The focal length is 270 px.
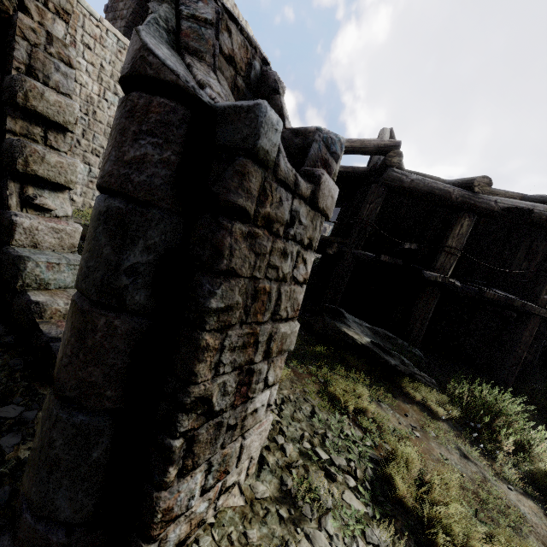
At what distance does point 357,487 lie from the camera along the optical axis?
301cm

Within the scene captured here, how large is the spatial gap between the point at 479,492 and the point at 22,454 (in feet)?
16.7

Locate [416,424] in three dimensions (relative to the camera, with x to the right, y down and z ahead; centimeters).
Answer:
(241, 254, 461)

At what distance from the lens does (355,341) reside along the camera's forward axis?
19.3 ft

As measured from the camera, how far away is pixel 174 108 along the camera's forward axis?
151 centimetres

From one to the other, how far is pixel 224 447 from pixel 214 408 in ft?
1.59

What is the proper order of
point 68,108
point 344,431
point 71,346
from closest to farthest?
point 71,346 < point 344,431 < point 68,108

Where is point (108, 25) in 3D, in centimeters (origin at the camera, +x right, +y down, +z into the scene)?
(-589, -889, 980)

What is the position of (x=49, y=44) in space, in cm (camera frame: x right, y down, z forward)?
(-360, -368, 439)

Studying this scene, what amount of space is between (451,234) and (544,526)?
5556mm

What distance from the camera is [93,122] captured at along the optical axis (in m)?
10.2

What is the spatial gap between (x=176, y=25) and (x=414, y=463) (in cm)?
486

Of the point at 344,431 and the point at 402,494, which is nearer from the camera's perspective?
the point at 402,494

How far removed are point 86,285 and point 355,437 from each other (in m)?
3.72

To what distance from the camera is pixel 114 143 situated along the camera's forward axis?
1.56 meters

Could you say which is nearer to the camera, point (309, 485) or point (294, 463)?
point (309, 485)

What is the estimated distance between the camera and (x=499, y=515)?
3324 mm

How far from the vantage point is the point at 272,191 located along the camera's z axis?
68.2 inches

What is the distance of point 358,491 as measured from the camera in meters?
2.97

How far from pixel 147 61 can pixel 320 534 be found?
12.1ft

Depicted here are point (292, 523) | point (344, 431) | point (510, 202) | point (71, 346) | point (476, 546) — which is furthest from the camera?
point (510, 202)

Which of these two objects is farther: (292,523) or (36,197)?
(36,197)

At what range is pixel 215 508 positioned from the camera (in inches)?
87.8
